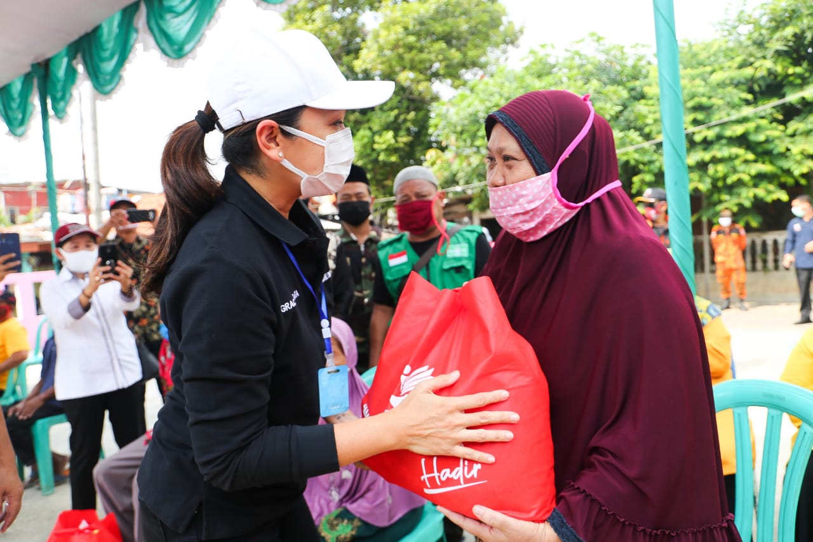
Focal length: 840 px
- Quick one: depth of the pink polka dot face mask at (539,199)? Tell me briefly.
- About 126 cm from the camera.
- What is the depth value of the white baseball cap at (284,79)? Tell me briefly.
- The camera is 113 cm from the white baseball cap at (284,79).
- is the black trousers at (267,533) closer than 200 cm to the camera
- yes
- How far apart are the black trousers at (267,533) and the pink polka dot face mask at (539,199) in real space, point to point? Tell me briefly.
- Around 63 cm.
